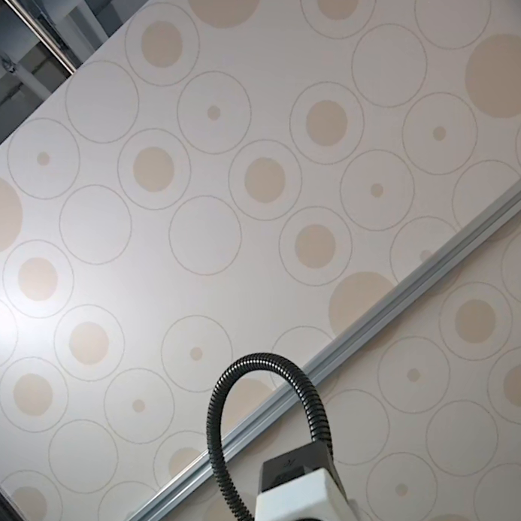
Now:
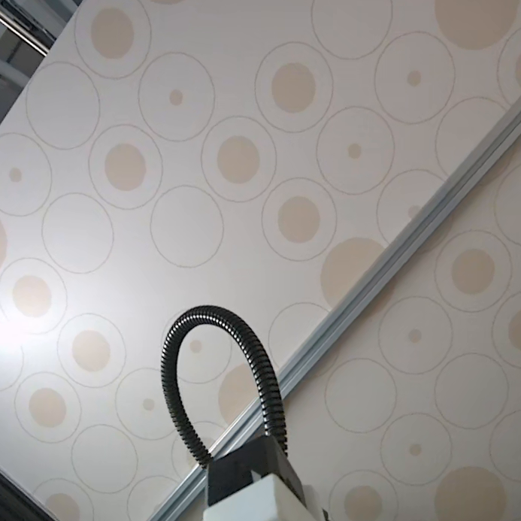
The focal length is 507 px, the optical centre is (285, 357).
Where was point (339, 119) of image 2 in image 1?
[365, 158]
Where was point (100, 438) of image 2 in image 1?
[82, 434]
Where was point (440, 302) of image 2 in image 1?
[441, 346]
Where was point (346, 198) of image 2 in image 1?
[363, 233]
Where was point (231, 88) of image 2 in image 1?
[268, 113]
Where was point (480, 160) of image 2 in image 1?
[493, 217]
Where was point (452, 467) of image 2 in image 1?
[436, 513]
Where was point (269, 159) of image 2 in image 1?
[294, 184]
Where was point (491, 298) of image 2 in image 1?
[490, 349]
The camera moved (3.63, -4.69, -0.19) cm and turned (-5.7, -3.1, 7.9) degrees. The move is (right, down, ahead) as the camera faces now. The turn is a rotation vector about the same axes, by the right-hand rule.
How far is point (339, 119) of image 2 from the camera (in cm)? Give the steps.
Match in image 1: (365, 158)
Lens distortion: small, but non-square pixels can throw off triangulation
Depth by eye ~ 67.7 cm
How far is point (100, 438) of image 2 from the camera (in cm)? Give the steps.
Match in image 1: (82, 434)
Lens distortion: small
Corrected for the turn = (82, 434) rotated by (5.7, 3.1, -7.9) degrees = (124, 407)
Parallax in y = 407 - 438 = -31 px
Pixels from centre = 407 - 357 = 50 px
Depth = (focal length * move down - pixels from centre * move ahead) / parallax = (507 * (-4.69) - 50 * (-0.19)) / (-31) = (-2377.83 - (-9.5)) / (-31) = -2368.33 / (-31) = 76.4 cm
